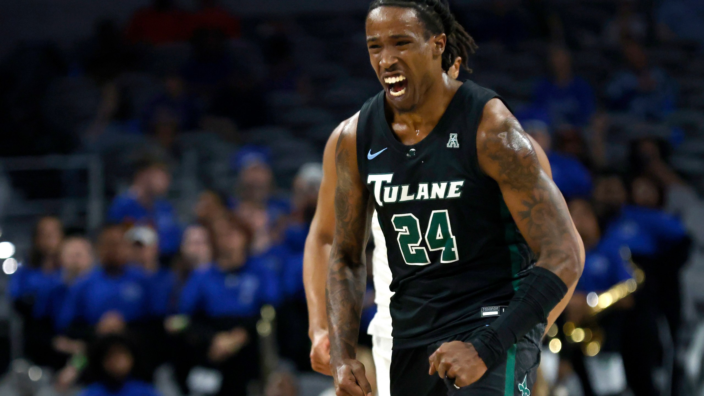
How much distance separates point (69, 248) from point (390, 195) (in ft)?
30.3

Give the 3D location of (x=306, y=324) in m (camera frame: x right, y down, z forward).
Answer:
(-0.37, 1.03, 13.73)

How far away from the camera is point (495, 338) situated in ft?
16.6

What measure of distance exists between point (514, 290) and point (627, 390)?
7760 millimetres

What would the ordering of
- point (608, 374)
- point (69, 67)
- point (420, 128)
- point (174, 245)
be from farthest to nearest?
point (69, 67) → point (174, 245) → point (608, 374) → point (420, 128)

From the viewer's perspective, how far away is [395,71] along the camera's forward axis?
556 centimetres

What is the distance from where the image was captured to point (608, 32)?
70.1 ft

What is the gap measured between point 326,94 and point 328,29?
2772mm

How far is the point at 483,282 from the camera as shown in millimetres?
5629

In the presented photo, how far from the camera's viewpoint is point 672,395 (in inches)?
524

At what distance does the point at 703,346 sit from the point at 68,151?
26.7 feet

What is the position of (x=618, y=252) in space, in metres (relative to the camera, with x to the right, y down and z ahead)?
(2.05, 0.42, 13.08)

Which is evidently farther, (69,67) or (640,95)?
(69,67)

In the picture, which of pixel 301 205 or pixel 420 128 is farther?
pixel 301 205

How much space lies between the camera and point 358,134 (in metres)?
6.04

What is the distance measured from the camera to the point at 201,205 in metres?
15.0

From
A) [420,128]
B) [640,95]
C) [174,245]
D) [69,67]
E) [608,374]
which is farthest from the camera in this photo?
[69,67]

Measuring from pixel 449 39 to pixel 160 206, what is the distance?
10.0 m

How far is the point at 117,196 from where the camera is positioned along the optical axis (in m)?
17.2

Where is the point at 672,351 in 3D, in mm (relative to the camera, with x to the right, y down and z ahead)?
(2514, 1208, 13344)

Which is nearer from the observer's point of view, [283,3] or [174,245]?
[174,245]

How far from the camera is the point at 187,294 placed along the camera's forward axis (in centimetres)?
1390

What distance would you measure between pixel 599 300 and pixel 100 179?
20.2 ft
